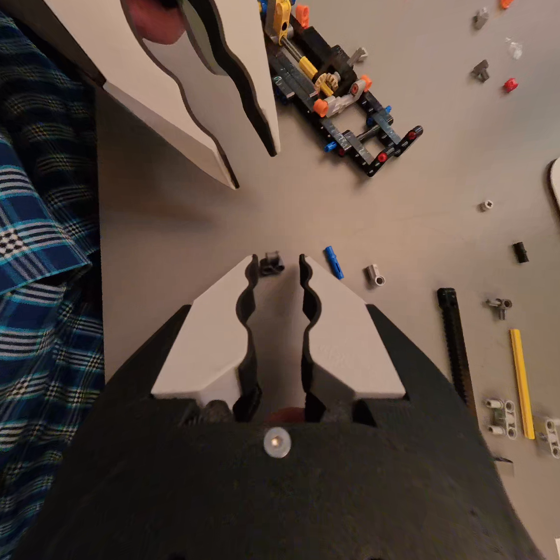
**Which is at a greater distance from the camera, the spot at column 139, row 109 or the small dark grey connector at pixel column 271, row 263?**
small dark grey connector at pixel column 271, row 263

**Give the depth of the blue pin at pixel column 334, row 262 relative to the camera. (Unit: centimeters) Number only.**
16.0

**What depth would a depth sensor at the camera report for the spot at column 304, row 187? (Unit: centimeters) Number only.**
17.3

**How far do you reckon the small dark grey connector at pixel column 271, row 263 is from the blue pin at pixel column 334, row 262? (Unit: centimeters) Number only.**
4.3

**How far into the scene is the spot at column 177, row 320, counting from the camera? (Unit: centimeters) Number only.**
8.5

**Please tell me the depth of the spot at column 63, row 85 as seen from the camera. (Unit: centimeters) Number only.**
16.5

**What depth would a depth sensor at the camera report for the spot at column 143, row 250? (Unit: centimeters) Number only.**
15.0

